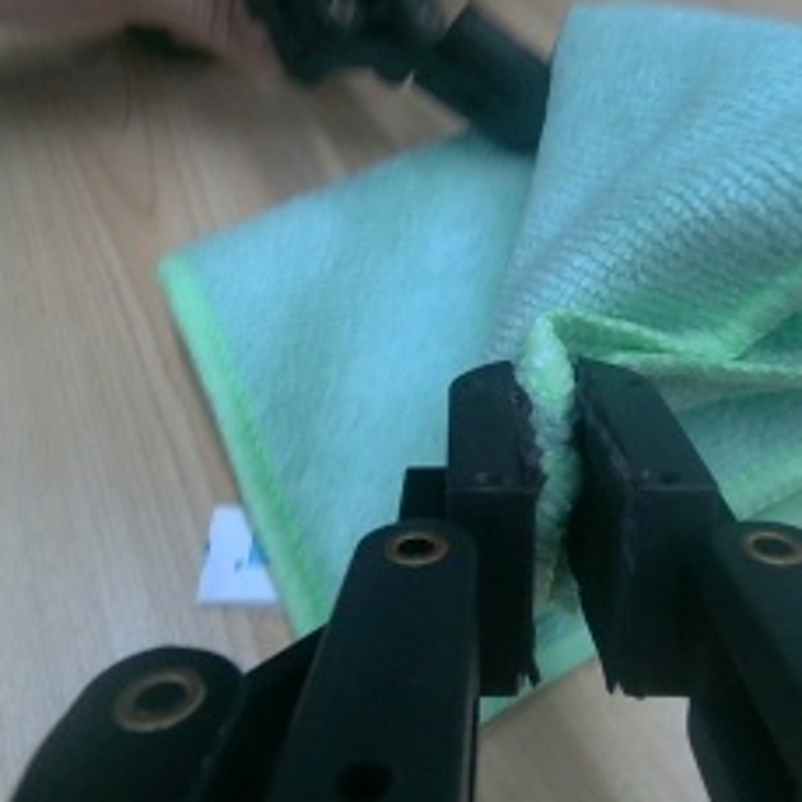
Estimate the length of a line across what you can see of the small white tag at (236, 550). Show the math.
Physical size ≈ 2.1 cm
Opposite edges: (236, 506), (236, 604)
Size in pixels = 604 − 506 = 98 px
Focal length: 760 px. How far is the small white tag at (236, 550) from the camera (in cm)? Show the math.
Distance = focal length × physical size / size in pixels = 760 × 2.1 / 98 = 16.3 cm
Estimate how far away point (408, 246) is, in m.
0.184
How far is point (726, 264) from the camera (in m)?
0.094
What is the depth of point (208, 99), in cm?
23.7
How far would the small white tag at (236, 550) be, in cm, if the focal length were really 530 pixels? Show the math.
Distance = focal length × physical size / size in pixels = 530 × 2.1 / 98 = 11.4 cm
